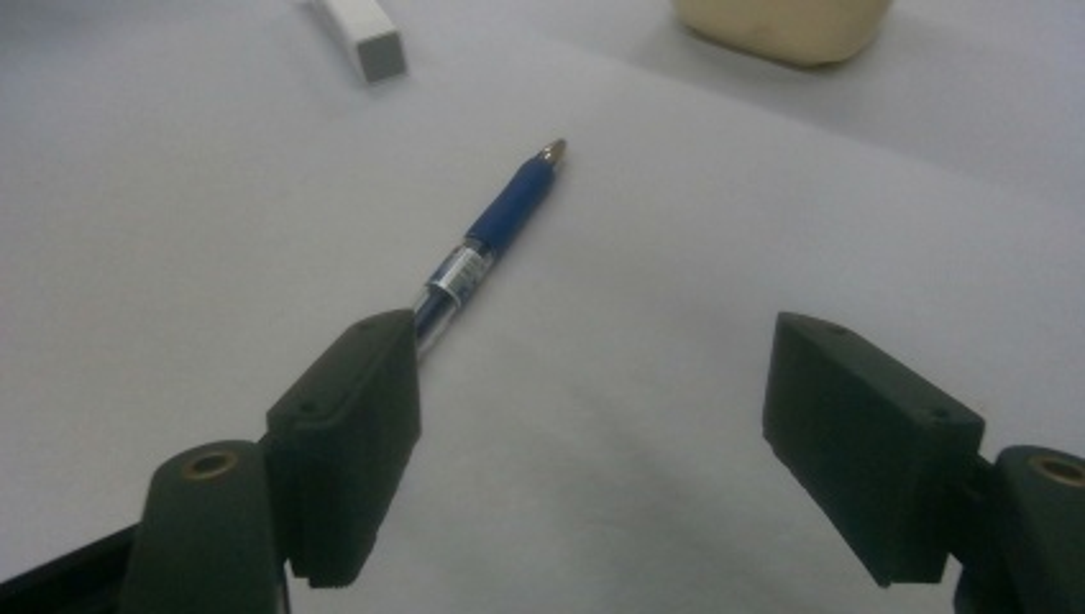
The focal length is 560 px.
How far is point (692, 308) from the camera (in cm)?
15.9
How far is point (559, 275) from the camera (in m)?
0.17
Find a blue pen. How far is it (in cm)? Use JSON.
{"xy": [454, 282], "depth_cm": 15.3}
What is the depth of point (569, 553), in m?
0.12
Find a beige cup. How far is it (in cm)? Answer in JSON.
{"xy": [804, 31], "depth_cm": 21.0}
